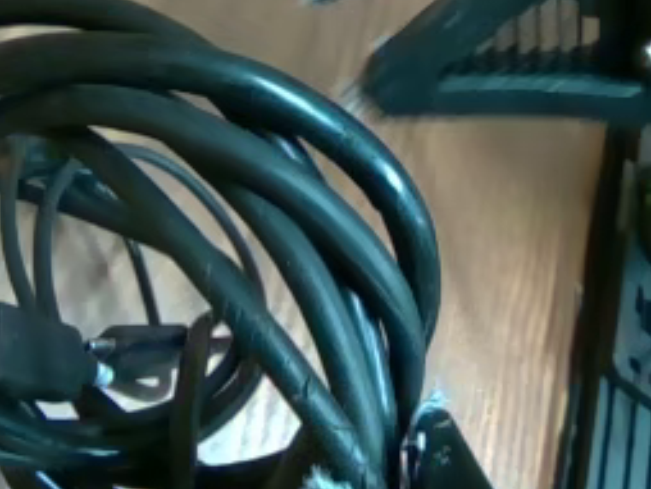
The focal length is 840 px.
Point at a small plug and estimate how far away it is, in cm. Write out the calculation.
Pixel: (3, 341)
Endpoints: (11, 396), (37, 313)
Size in the image = √((37 - 11)² + (396 - 313)²) = 87 px
Real size ≈ 1.2 cm
Depth = focal length · real size / size in the image = 840 · 1.2 / 87 = 11.6 cm
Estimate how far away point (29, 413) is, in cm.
12.2
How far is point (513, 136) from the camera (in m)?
0.433
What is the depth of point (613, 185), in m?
0.467
